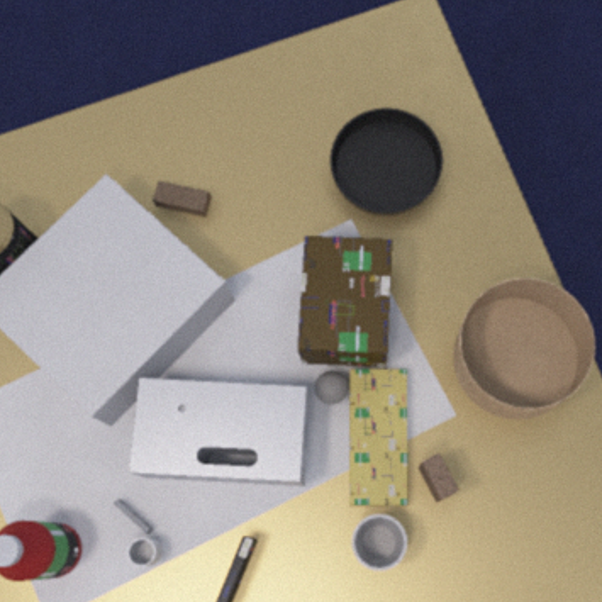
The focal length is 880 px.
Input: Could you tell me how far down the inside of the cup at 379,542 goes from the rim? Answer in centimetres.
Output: 5.6
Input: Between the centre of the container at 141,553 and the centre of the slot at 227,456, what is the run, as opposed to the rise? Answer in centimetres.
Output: 14.1
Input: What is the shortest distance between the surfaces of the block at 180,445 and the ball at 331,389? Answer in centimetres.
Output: 0.7
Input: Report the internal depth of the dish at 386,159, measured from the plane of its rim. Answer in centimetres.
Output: 2.3
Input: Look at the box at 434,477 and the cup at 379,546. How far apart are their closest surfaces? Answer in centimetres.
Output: 5.1
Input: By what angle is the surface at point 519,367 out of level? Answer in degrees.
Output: 0
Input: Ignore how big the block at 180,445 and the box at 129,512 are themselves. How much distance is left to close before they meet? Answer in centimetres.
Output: 3.6
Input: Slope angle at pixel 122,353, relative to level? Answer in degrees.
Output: 0
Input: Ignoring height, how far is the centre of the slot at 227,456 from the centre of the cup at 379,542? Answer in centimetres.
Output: 19.0
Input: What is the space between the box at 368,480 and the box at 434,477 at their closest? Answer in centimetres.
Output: 1.3
